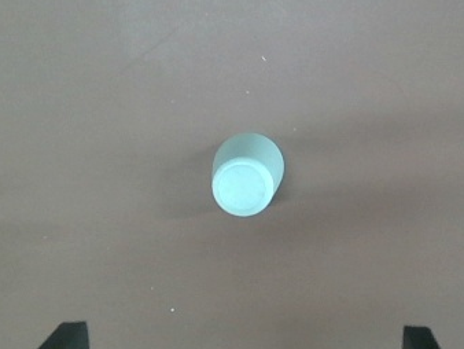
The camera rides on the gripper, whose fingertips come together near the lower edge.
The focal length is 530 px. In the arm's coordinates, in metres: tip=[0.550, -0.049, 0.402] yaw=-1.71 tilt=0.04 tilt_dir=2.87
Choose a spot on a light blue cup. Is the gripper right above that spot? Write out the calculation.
Light blue cup: pixel (247, 164)
Going straight down, the gripper lands at: (274, 141)
Error right in the picture ≈ -0.022 m
Error up in the picture ≈ -0.007 m
Picture right, in the arm's axes = (cos(yaw), sin(yaw)) = (cos(-1.71), sin(-1.71)) = (-0.139, -0.990)
Picture up, in the arm's axes = (-sin(yaw), cos(yaw)) = (0.990, -0.139)
Move = error right × picture right + error up × picture up = -0.022 × (-0.139, -0.990) + (-0.007) × (0.990, -0.139) = (-0.004, 0.023) m
Target = tip + move = (0.550, -0.049) + (-0.004, 0.023) = (0.546, -0.026) m
Length of the move = √((-0.004)² + 0.023²) = 0.023 m
Lined up (within 0.02 m)? 0.023 ≥ 0.02, so no
